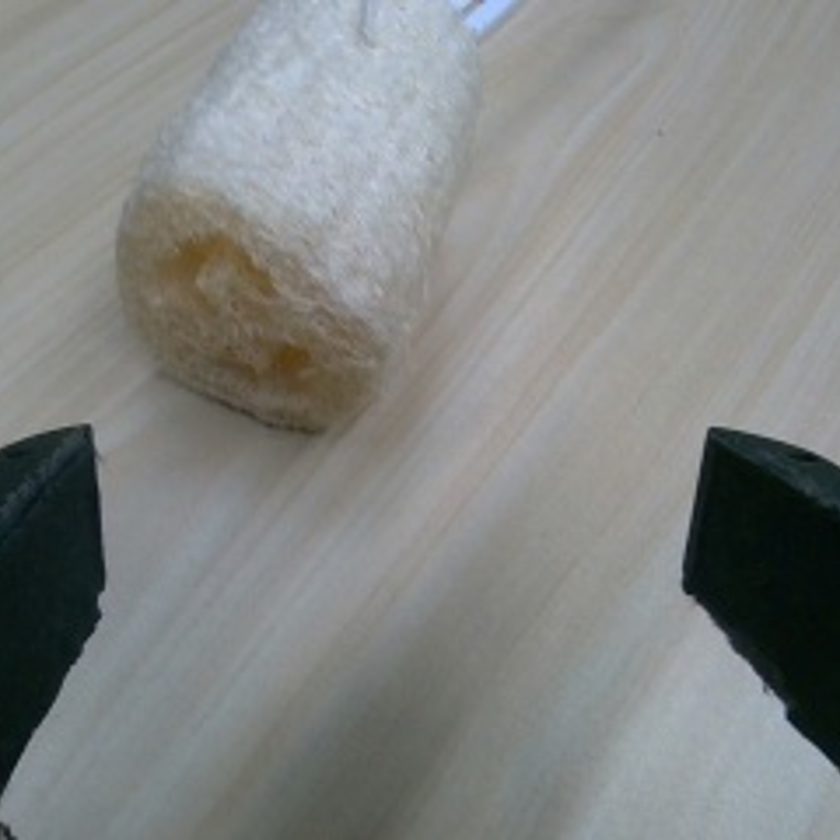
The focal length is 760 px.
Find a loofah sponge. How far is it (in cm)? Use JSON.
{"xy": [295, 218], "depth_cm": 13.1}
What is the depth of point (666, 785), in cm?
14.0
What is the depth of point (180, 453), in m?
0.174
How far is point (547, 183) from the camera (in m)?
0.217
